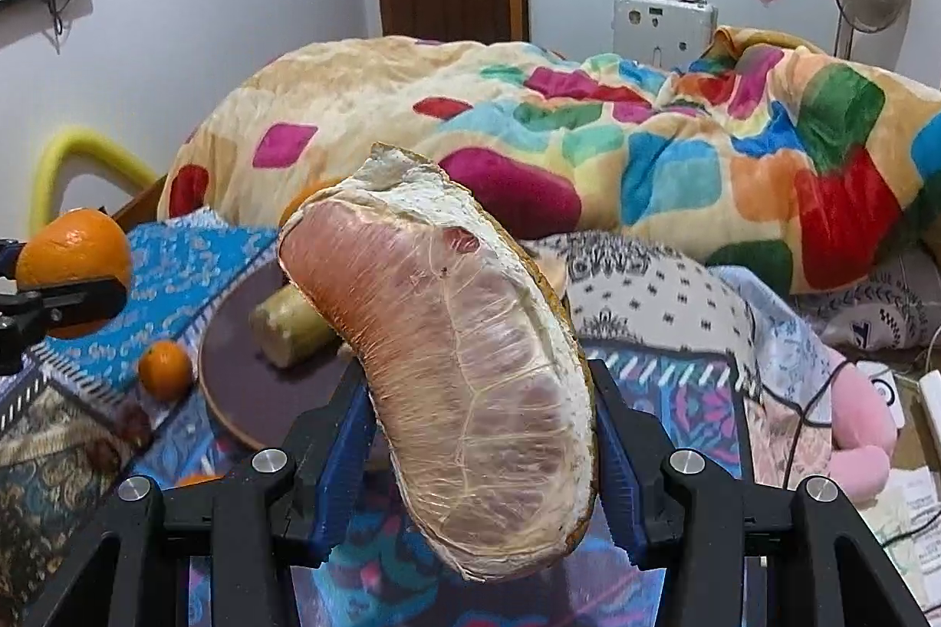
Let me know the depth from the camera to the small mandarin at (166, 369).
Roughly 20.6 cm
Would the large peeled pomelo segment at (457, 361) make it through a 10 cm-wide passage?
Yes
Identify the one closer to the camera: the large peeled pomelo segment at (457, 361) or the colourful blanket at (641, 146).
The large peeled pomelo segment
